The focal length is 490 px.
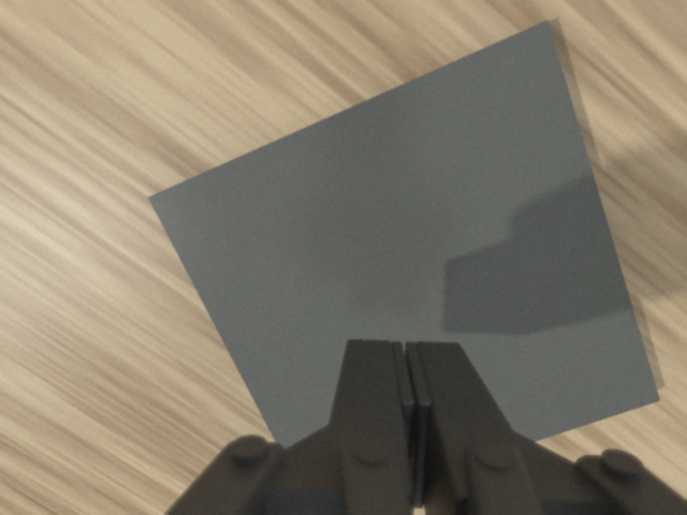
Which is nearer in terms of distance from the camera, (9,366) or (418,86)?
(418,86)

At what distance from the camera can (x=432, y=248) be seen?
128mm

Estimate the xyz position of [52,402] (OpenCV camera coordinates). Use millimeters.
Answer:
(-89, 44, 150)

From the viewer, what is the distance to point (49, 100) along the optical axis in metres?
0.127

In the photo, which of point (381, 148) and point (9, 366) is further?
point (9, 366)

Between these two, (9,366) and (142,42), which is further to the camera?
(9,366)

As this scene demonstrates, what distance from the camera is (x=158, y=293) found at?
140 millimetres

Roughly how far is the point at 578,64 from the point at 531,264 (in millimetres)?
50

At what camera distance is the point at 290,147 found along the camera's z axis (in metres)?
0.123

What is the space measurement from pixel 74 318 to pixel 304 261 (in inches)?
2.77

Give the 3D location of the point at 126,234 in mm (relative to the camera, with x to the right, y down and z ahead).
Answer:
(-60, -6, 136)

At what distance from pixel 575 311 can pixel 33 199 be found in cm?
14.9

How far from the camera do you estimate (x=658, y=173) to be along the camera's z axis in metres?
0.126

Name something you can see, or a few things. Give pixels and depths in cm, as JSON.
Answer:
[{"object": "tile", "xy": [422, 247], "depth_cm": 12.8}]

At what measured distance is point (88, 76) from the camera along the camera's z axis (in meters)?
0.125

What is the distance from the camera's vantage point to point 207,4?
0.120 metres

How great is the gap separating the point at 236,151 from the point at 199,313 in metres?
0.047

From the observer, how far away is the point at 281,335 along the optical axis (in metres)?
0.136
